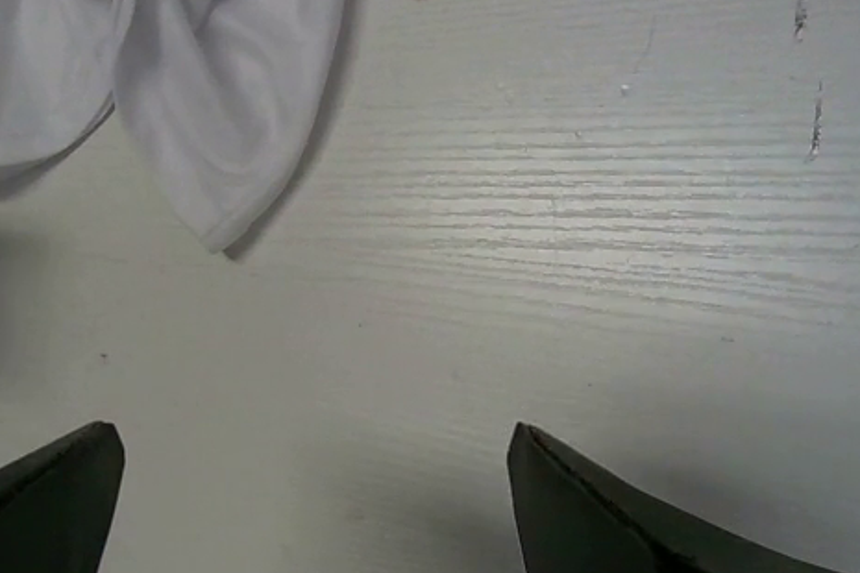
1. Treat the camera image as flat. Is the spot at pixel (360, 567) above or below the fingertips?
below
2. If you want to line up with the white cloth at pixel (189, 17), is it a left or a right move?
left
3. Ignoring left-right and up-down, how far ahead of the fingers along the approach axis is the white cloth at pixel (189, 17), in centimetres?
17.8 centimetres
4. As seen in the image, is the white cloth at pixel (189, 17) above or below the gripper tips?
above
